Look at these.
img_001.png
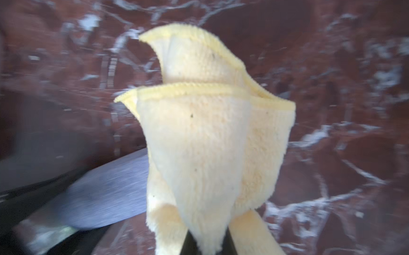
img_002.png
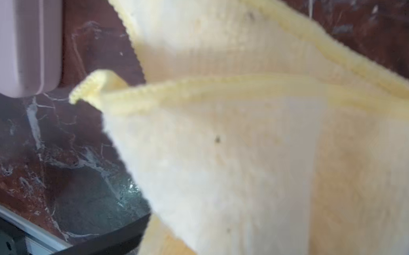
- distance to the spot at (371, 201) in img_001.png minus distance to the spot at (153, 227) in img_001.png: 10.7 cm
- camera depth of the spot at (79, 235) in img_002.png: 27.4 cm
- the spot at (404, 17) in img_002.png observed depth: 9.7 cm
